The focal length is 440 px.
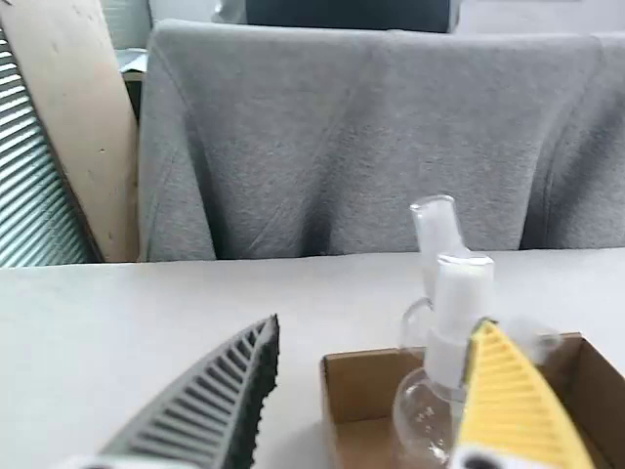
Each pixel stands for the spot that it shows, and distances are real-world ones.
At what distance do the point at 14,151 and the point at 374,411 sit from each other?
918 mm

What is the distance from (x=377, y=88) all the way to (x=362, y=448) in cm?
25.8

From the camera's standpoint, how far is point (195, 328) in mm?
329

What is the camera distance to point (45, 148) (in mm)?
963

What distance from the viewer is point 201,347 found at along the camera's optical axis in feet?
1.026

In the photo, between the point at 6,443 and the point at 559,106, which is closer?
the point at 6,443

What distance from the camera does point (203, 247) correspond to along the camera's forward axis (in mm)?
434

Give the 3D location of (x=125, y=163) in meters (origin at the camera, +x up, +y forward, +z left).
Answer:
(0.213, 1.304, 0.555)

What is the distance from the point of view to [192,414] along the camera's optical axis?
8.5 cm

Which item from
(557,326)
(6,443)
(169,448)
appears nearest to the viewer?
(169,448)

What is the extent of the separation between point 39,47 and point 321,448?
1011mm

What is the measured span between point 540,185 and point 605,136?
7.0 cm

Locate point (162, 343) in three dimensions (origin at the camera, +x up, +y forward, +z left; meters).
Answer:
(-0.077, 0.317, 0.108)

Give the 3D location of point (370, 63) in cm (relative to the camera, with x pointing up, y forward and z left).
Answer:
(13.2, 34.0, -4.4)

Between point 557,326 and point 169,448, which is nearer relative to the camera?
point 169,448

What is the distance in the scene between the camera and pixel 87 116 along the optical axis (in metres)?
1.095

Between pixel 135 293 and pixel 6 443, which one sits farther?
pixel 135 293

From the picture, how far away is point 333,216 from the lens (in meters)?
0.419

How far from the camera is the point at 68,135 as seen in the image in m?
1.022

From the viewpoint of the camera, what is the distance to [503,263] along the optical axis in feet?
1.298

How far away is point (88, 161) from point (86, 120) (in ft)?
0.327

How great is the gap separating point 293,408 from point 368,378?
2.07 inches

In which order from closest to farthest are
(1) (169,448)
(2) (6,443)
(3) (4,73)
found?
(1) (169,448)
(2) (6,443)
(3) (4,73)
